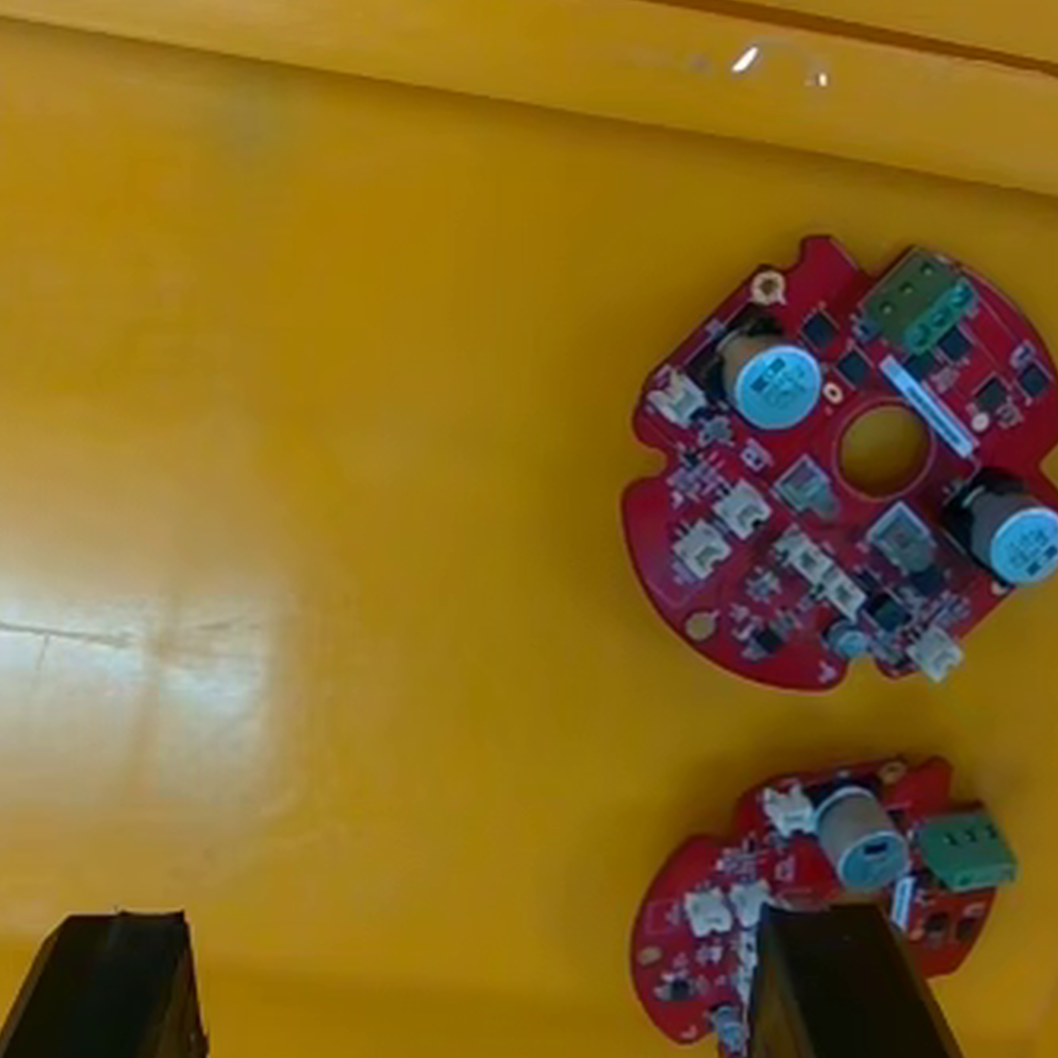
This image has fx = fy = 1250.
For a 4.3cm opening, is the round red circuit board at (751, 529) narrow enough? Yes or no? no
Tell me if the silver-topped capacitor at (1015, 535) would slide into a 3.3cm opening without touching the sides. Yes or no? yes
